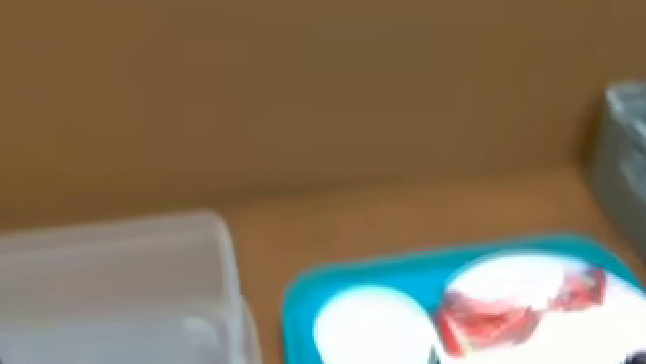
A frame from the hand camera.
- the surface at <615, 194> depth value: 25 inches.
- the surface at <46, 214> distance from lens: 27 inches.
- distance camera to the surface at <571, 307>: 20 inches.
